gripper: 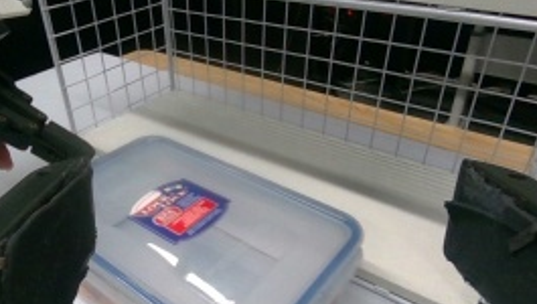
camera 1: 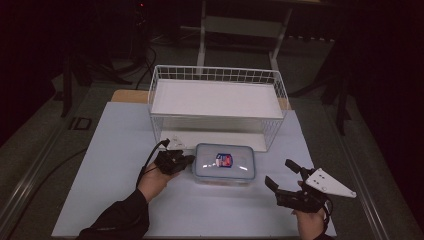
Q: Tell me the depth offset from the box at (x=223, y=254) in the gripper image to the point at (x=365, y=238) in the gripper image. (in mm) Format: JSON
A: {"result_mm": 97}
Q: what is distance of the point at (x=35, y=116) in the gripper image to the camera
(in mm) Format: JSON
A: {"result_mm": 301}
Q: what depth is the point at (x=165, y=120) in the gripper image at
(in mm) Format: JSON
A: {"result_mm": 487}
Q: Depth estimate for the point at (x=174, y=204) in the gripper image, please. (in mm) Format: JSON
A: {"result_mm": 274}
